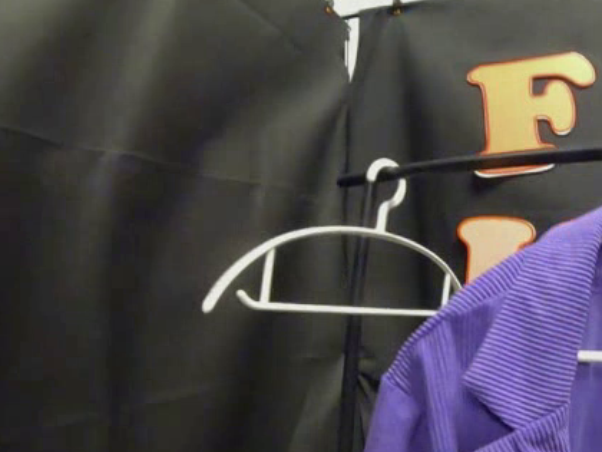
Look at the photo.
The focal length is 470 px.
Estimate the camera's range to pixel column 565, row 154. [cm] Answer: 32.2 centimeters
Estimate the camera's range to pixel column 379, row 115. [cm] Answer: 100.7 centimeters
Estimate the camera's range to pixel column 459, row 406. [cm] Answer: 22.5 centimeters
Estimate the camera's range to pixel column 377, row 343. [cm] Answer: 92.2 centimeters
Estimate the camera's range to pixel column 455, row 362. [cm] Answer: 23.5 centimeters
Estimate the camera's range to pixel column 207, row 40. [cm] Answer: 69.9 centimeters
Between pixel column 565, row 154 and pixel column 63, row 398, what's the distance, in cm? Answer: 59.0 centimeters
